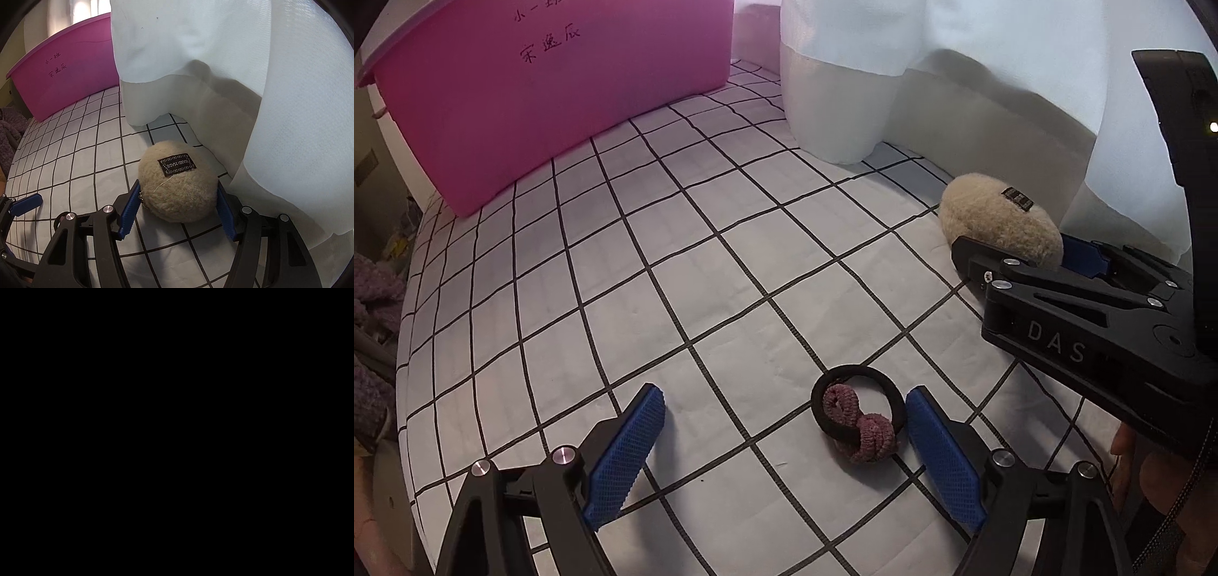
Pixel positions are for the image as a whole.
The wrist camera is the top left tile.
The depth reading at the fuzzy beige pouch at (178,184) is 9.5 cm.
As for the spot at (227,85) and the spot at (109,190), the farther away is the spot at (109,190).
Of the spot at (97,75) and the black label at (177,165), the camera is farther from the spot at (97,75).
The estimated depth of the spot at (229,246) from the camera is 9.8 cm.
